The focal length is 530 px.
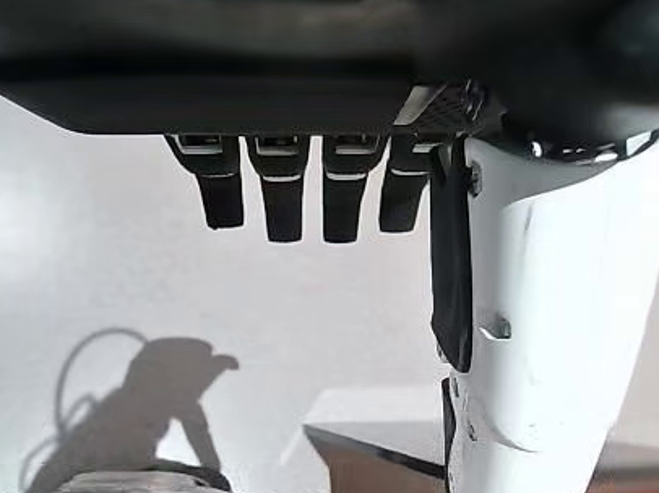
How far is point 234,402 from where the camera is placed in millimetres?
581

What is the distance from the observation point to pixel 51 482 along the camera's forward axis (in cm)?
52.0

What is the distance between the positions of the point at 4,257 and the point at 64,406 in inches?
7.01

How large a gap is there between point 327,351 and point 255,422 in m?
0.12

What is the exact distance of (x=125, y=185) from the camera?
24.61 inches

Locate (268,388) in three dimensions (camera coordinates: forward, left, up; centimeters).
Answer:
(59.3, 7.0, -16.3)

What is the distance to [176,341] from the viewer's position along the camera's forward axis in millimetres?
587

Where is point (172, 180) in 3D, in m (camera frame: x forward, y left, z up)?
(0.639, 0.189, 0.079)

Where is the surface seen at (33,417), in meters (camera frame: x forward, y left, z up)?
(0.534, 0.308, -0.178)

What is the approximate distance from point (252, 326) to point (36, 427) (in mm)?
245

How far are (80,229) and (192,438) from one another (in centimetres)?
26.9

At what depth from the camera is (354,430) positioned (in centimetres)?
59.9

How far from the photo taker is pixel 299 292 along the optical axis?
0.63 m

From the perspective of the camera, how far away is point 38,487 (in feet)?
1.69

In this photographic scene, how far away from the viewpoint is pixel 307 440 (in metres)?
0.59

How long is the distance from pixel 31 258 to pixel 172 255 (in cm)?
15.1

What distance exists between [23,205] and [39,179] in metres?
0.04

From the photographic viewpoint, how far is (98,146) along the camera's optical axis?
0.63 m
